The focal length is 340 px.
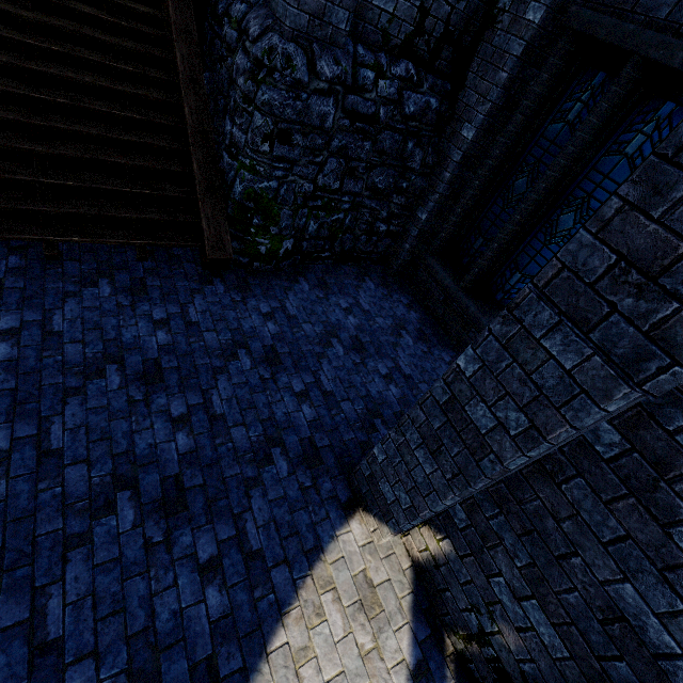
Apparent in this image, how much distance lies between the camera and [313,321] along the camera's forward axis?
5.64m

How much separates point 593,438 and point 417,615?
2.60 m

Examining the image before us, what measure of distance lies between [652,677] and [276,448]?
3.32 meters

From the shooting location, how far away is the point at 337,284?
657 centimetres

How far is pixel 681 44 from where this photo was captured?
11.7 feet

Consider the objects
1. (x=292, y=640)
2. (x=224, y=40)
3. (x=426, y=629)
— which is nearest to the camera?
(x=292, y=640)

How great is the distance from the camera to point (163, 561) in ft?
9.71

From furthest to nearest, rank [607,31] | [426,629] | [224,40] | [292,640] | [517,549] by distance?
[224,40]
[607,31]
[426,629]
[292,640]
[517,549]

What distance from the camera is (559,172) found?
479 cm

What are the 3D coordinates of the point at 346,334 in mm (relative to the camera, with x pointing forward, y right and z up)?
(5715, 80, 116)

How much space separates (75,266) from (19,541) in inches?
136

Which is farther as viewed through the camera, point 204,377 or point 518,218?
point 518,218

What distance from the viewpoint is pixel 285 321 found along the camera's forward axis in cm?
541

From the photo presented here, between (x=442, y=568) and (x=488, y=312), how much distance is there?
13.7 ft

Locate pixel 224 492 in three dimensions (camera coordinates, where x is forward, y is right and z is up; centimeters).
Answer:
(349, -119, -154)

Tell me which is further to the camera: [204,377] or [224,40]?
[224,40]

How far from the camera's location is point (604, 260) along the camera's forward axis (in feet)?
5.58

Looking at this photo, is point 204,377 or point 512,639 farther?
point 204,377

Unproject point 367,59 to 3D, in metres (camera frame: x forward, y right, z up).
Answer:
(4.87, 0.37, 4.03)

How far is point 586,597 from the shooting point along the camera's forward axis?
2.21 meters

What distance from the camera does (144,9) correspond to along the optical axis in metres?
5.43

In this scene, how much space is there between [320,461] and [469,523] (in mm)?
1759

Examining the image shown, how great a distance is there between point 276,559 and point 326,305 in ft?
12.8
